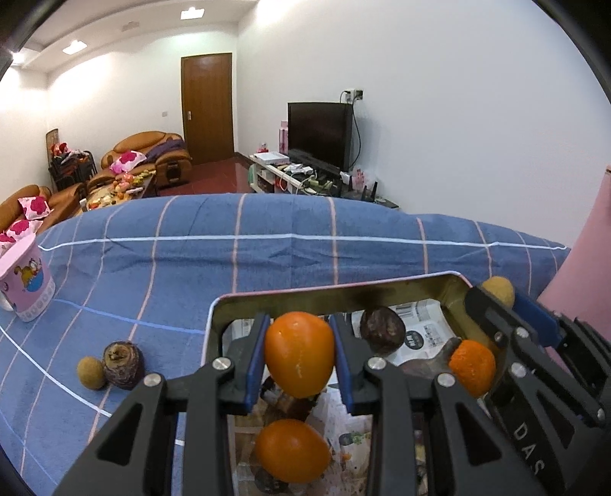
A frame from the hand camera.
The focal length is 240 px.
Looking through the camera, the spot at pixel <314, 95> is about 1573 mm away.
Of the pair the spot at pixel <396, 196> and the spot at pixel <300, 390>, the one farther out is the spot at pixel <396, 196>.
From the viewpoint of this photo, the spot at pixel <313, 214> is 214 mm away.
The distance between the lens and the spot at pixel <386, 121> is 1102 mm.
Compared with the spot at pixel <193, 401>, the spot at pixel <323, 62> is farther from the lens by 1262 mm.
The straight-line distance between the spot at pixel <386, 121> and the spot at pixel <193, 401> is 1447 mm.
